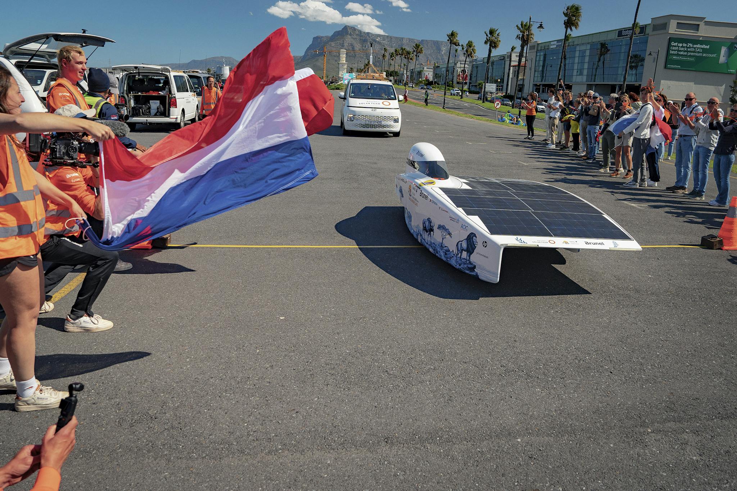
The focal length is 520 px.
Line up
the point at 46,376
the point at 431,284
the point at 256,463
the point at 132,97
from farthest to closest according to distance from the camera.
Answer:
the point at 132,97
the point at 431,284
the point at 46,376
the point at 256,463

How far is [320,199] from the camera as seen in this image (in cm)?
961

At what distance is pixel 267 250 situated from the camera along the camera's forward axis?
6.70 metres

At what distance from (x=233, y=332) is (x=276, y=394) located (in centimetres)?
106

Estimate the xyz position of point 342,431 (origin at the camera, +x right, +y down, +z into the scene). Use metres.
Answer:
(-0.16, 1.15, 3.20)

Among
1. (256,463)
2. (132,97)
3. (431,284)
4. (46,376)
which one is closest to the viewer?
(256,463)

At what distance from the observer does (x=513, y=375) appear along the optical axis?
3930 mm

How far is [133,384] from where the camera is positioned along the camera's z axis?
11.9ft

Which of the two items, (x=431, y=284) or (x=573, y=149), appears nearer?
(x=431, y=284)

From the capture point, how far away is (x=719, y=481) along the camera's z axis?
2893 millimetres

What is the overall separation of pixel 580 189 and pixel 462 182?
5.62 meters

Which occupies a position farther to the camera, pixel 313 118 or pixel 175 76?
pixel 175 76

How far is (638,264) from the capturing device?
6633 mm

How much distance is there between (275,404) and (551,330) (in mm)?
2640

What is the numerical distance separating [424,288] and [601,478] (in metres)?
2.90

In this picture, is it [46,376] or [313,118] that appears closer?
[46,376]

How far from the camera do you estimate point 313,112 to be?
4.72 metres

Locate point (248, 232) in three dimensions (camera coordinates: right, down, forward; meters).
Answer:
(-1.75, -0.19, 7.53)

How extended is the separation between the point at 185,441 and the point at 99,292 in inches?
76.5

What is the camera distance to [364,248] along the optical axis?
6910 mm

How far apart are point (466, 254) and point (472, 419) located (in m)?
2.45

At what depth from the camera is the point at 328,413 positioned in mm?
3365

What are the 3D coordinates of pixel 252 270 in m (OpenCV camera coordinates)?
(-1.35, 0.29, 5.95)
